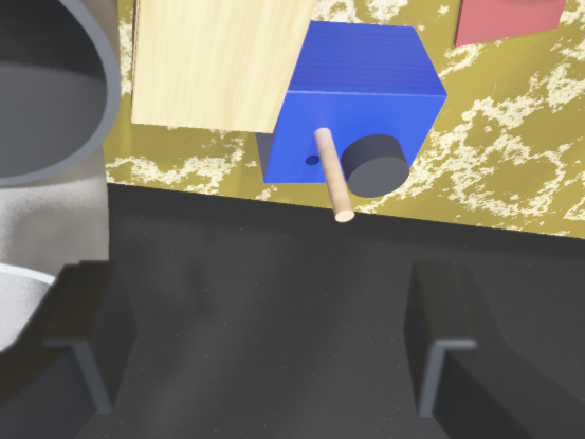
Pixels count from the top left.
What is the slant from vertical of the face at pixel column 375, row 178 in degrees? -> 90
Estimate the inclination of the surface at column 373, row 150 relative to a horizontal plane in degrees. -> 90
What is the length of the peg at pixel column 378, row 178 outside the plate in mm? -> 14
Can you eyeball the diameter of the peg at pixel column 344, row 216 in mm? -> 8
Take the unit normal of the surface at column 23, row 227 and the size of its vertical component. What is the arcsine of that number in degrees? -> 0
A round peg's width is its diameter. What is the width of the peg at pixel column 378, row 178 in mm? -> 30
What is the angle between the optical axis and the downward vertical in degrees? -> 56
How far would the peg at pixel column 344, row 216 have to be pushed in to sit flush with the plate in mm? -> 46
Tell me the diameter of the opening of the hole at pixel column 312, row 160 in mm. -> 7
